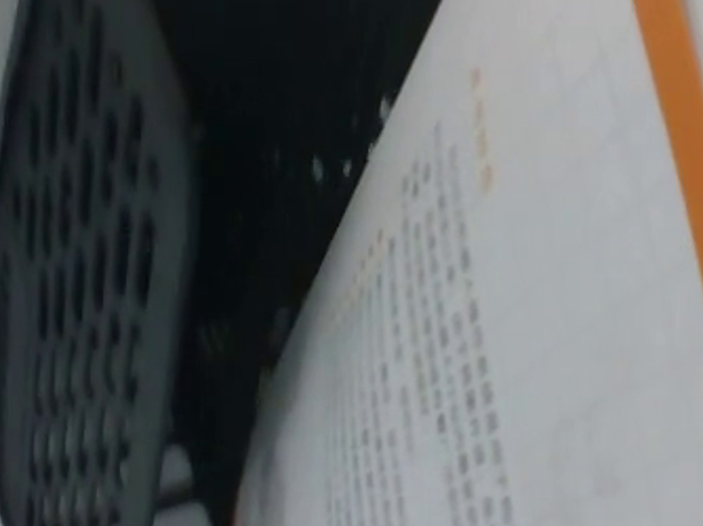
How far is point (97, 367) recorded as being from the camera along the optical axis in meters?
0.32

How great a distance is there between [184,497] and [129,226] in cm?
21.0

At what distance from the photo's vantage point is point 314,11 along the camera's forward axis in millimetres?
338

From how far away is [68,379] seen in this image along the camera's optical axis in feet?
1.13

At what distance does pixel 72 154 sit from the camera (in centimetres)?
29.9

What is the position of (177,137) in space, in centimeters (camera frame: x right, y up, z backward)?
(-3.3, 2.4, -24.1)

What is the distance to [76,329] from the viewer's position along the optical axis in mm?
326

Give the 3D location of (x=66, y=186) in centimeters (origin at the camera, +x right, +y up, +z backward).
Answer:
(-6.9, 1.9, -30.9)

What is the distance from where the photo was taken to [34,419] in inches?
15.12

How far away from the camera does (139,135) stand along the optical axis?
10.29 inches

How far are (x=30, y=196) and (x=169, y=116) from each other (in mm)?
110

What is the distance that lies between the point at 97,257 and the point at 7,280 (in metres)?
0.09

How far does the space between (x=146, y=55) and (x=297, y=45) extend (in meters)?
0.11

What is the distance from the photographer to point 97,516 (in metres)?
0.35

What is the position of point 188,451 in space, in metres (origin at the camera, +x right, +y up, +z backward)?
(-0.061, -0.071, -0.473)

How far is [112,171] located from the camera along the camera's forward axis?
0.917 feet
